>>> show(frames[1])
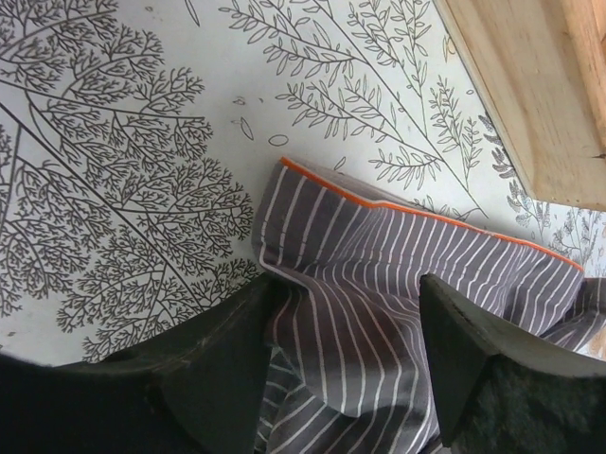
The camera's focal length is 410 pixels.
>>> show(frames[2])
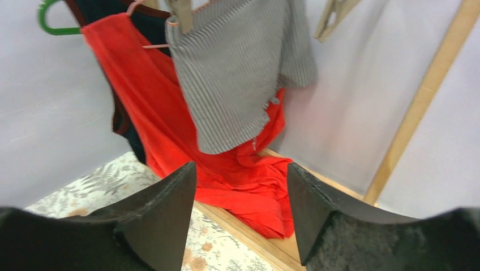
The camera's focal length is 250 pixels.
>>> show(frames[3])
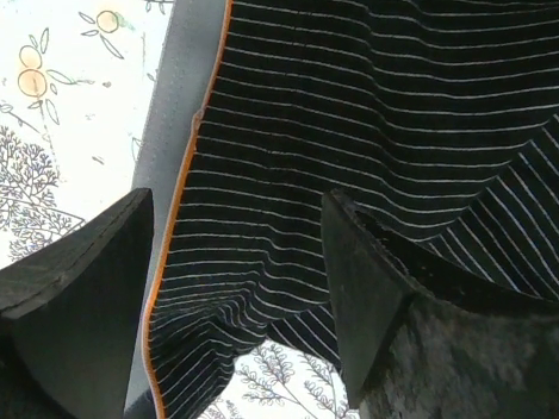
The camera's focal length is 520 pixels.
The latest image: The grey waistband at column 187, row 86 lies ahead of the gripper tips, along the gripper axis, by 5cm.
